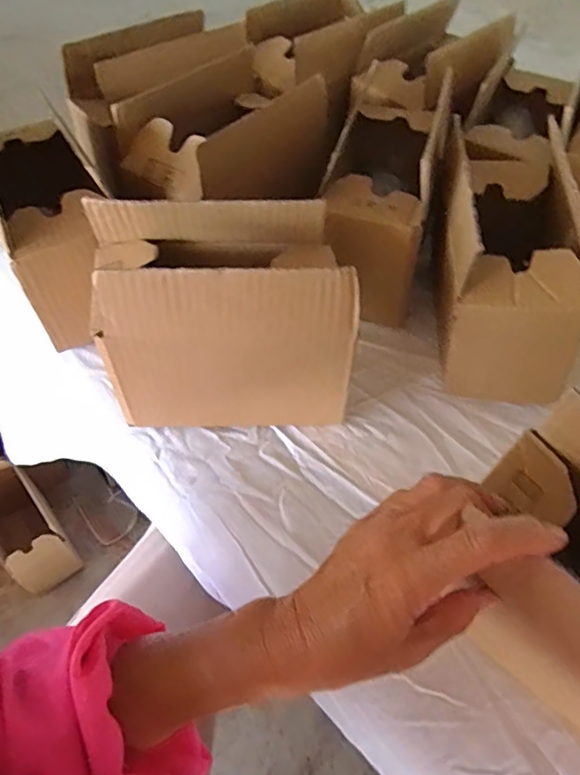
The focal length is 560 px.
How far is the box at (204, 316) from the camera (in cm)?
42.1
